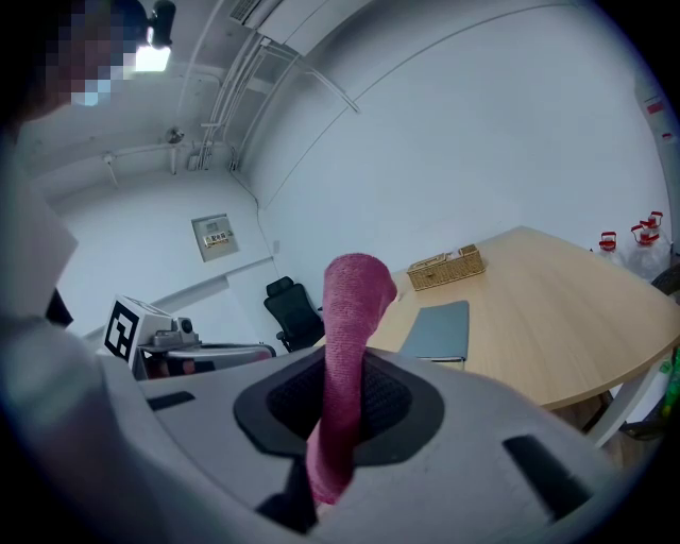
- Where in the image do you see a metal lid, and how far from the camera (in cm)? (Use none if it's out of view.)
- none
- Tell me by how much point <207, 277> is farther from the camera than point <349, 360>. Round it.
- 141 cm
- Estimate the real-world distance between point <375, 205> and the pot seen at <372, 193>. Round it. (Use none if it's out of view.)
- none
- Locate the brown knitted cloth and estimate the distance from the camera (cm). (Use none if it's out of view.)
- none
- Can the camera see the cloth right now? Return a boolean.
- true
